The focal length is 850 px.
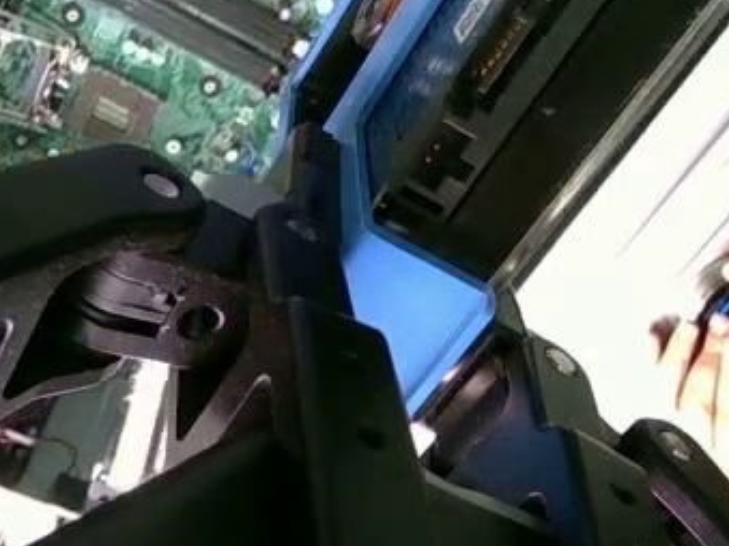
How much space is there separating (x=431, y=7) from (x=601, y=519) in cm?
10.0

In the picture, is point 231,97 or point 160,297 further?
point 231,97

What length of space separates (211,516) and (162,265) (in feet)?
0.132

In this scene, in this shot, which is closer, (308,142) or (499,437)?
(499,437)

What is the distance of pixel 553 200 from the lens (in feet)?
0.461

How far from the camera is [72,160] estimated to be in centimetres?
10.4

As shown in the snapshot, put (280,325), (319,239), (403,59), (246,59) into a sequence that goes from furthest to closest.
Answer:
(246,59) > (403,59) > (319,239) > (280,325)

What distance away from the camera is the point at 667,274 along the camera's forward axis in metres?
0.522

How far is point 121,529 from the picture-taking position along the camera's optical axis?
70 millimetres

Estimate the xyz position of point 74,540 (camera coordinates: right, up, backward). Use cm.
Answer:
(-2.3, -2.2, -6.7)

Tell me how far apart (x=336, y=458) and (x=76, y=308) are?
4.3 centimetres

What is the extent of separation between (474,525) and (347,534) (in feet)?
0.076

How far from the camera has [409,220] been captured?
14.5cm

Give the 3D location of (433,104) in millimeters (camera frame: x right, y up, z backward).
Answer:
(11, 28, -141)

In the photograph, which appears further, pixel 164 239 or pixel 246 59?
pixel 246 59

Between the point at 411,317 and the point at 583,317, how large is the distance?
41.8 cm

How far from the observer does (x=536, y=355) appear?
129 mm

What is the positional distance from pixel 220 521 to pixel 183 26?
1.215 feet

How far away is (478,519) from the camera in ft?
0.299

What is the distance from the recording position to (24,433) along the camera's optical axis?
14.80 inches

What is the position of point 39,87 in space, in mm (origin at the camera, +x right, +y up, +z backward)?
(-163, 93, -417)

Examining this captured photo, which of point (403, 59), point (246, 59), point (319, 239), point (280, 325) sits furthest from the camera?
point (246, 59)

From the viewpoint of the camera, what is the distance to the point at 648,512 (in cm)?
9.7
